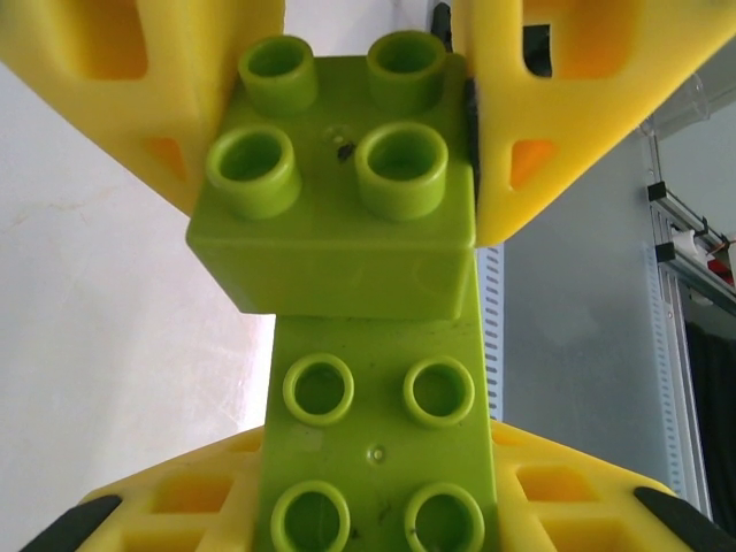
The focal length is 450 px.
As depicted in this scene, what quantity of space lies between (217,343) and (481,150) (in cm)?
25.0

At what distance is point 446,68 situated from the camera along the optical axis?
5.7 cm

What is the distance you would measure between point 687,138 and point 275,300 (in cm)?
113.1

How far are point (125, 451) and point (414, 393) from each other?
228 mm

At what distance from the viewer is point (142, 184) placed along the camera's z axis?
0.266m

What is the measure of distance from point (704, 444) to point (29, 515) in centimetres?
88.5

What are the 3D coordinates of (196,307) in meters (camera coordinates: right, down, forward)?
(-0.103, 0.019, 0.270)

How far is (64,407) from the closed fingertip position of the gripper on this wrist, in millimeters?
200

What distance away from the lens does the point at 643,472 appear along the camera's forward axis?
1.825 ft

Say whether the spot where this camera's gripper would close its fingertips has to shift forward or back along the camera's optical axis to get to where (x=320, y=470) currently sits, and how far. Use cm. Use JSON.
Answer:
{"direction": "back", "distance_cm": 3.5}

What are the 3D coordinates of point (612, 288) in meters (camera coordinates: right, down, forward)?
(0.329, 0.017, 0.607)

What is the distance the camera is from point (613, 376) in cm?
55.9

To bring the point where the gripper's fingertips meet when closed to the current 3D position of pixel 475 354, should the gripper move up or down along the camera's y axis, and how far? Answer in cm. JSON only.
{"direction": "up", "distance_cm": 2.4}

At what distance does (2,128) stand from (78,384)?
137 millimetres

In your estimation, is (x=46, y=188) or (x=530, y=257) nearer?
(x=46, y=188)

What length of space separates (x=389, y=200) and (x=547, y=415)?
1.559 feet

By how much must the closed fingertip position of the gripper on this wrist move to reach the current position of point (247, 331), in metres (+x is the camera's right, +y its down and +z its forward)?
(-0.078, 0.001, 0.193)

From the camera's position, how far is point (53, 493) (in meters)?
0.211

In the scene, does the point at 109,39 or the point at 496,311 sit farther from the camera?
the point at 496,311

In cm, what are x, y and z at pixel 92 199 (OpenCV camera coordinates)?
(-15.3, -4.2, 24.8)

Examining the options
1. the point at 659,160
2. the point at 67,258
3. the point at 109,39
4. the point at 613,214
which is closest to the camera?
the point at 109,39

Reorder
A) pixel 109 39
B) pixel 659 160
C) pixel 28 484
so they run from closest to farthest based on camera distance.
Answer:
pixel 109 39 → pixel 28 484 → pixel 659 160

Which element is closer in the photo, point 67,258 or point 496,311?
point 67,258

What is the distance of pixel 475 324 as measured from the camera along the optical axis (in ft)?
0.215

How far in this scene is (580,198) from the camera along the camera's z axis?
606mm

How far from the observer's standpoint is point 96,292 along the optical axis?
240 mm

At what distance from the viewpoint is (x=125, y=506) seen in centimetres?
6.0
